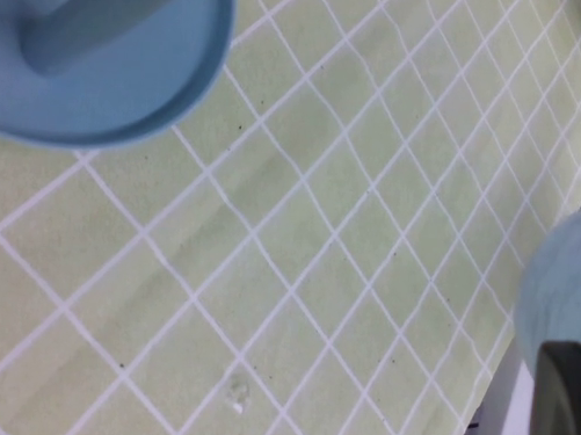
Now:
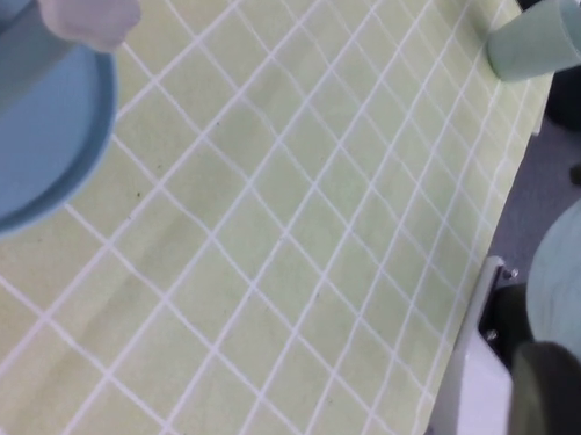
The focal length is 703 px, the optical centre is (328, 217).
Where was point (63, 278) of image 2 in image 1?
[162, 198]
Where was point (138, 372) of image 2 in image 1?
[220, 301]
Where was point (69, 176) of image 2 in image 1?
[178, 99]
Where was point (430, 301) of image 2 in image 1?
[502, 277]
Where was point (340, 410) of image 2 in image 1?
[401, 370]
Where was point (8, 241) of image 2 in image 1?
[116, 154]
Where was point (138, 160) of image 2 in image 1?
[243, 93]
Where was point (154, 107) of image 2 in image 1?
[264, 41]
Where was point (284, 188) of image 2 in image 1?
[377, 142]
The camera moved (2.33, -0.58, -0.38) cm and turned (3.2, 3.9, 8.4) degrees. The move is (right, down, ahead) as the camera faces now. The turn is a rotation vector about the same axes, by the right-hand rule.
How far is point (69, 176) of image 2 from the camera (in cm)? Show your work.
Same point in image 1: (178, 99)
Lens distortion: small
Without the rotation = (178, 99) rotated by (-3.2, -3.9, -8.4) degrees = (115, 164)
Shift in x = 115 - 69 = 46 px
Pixels from centre = 115 - 328 = -213 px
Depth = (focal length × move right - pixels from centre × move ahead) / shift = (703 × 2.33 - (-213) × (-0.38)) / 46 = (1637.99 - 80.94) / 46 = 1557.05 / 46 = 33.8 cm
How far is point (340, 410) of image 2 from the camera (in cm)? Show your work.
Same point in image 1: (401, 370)
Lens distortion: small
Without the rotation = (401, 370) rotated by (-3.2, -3.9, -8.4) degrees = (378, 402)
Shift in x = 378 - 340 = 38 px
Pixels from centre = 378 - 328 = 50 px
Depth = (focal length × move right - pixels from centre × move ahead) / shift = (703 × 2.33 - 50 × (-0.38)) / 38 = (1637.99 - (-19)) / 38 = 1656.99 / 38 = 43.6 cm
